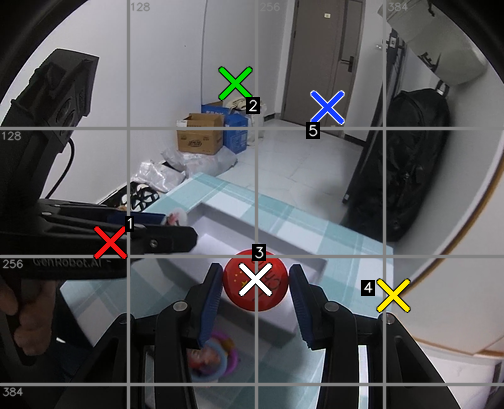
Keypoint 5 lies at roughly 1965 millimetres from the camera.
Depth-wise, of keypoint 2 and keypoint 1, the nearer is keypoint 1.
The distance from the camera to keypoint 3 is 116 millimetres.
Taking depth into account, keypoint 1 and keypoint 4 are 509 millimetres apart.
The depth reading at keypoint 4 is 348 millimetres.
